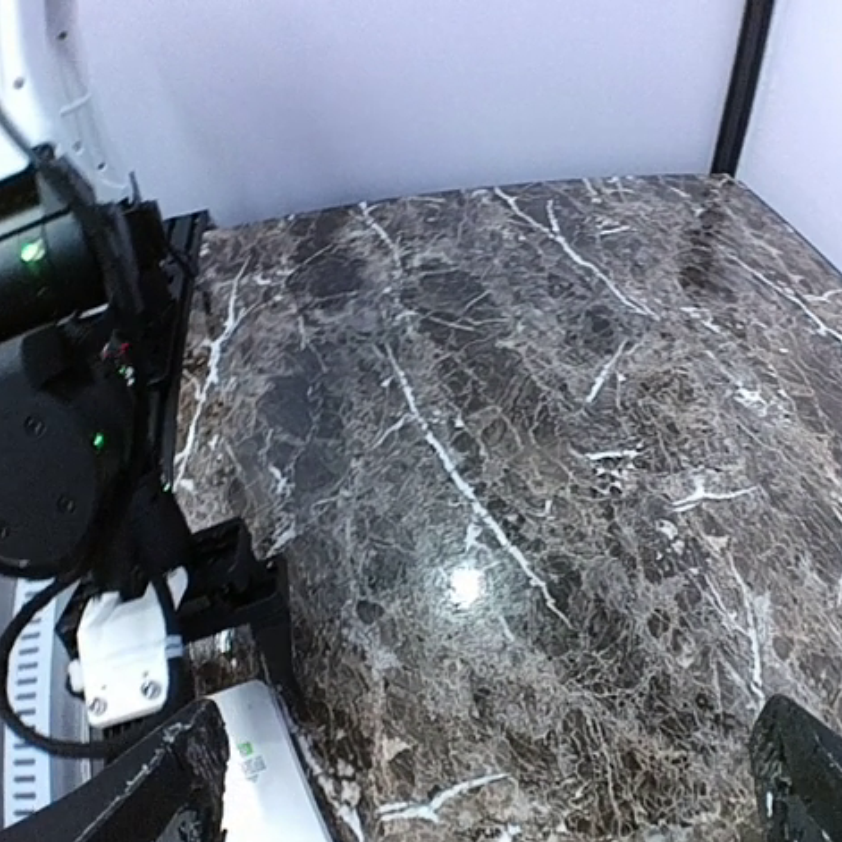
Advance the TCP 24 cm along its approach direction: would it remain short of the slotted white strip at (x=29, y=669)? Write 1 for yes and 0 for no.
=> 0
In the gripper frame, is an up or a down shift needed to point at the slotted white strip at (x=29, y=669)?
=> down
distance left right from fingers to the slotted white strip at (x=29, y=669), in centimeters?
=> left: 29.8 cm
